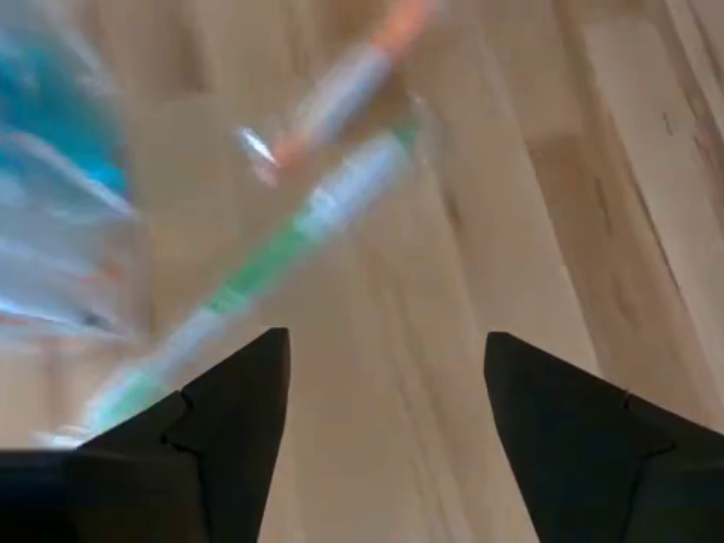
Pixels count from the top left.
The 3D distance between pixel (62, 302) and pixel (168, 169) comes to three inches.
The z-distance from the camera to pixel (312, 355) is eight inches.
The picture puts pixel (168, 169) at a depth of nine inches.
